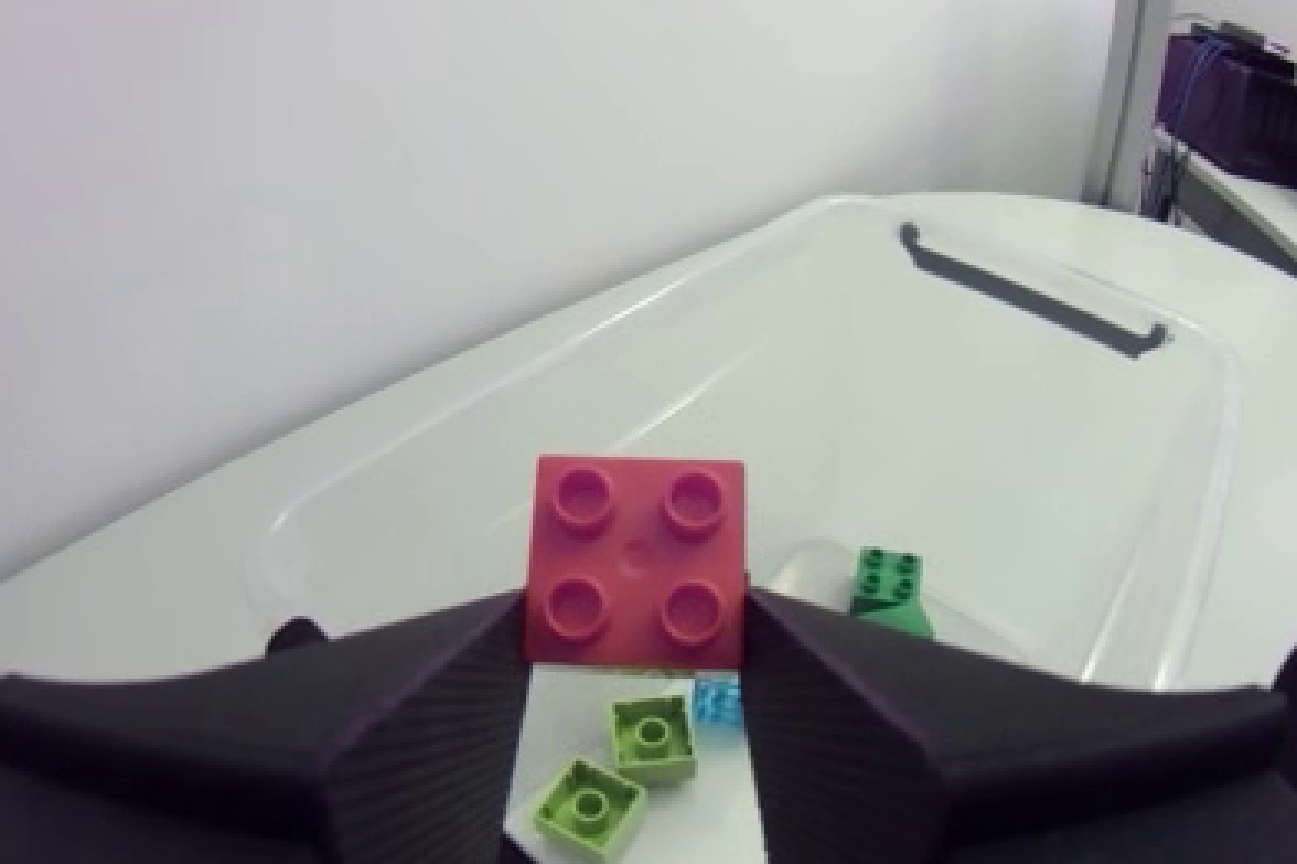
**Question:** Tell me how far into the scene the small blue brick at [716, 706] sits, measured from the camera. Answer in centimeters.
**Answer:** The depth is 29.7 cm.

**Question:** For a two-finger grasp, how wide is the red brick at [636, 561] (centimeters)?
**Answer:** Approximately 3.0 cm.

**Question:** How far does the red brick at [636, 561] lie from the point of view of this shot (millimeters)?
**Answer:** It's about 104 mm away.

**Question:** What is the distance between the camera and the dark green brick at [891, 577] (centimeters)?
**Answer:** Somewhere near 33.5 cm.

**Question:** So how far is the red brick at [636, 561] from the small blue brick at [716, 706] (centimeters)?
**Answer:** Somewhere around 22.2 cm.

